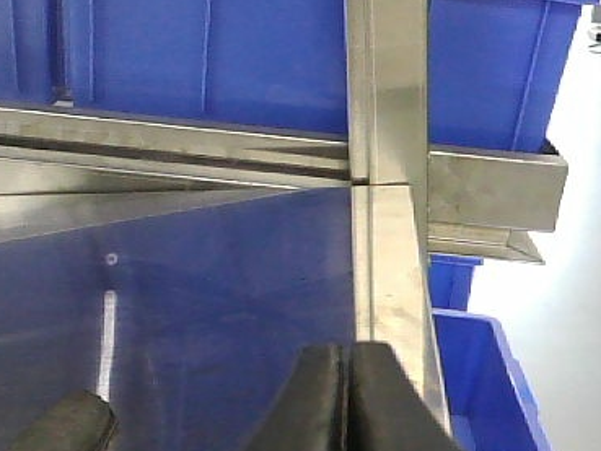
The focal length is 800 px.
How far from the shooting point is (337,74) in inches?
28.57

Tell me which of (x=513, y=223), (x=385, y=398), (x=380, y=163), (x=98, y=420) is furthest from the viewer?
(x=513, y=223)

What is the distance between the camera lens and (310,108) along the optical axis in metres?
0.742

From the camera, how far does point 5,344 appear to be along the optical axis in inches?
18.53

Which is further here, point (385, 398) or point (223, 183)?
point (223, 183)

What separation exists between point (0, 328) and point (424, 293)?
252 millimetres

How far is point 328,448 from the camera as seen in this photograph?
90 millimetres

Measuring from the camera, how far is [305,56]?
72.1 cm

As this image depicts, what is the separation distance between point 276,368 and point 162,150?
1.087 feet

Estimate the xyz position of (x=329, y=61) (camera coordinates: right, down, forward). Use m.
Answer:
(0.026, -0.147, 0.721)

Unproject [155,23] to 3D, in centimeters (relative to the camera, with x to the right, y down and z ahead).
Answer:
(-12.7, -17.8, 71.7)

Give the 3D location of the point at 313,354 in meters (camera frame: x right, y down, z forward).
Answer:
(0.002, 0.019, 0.117)

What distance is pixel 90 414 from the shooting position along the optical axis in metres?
0.387

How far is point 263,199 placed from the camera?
0.648 m

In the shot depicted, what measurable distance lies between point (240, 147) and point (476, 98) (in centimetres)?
21.8

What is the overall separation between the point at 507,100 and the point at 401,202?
17.5 cm

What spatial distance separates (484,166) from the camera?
707mm

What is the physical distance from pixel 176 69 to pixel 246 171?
12.0cm

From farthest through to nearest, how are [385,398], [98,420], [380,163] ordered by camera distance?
[380,163] → [98,420] → [385,398]

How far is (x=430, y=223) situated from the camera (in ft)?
2.440

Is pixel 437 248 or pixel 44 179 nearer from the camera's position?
pixel 44 179

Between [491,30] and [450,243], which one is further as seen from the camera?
[450,243]

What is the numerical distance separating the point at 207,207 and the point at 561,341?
53.48 inches
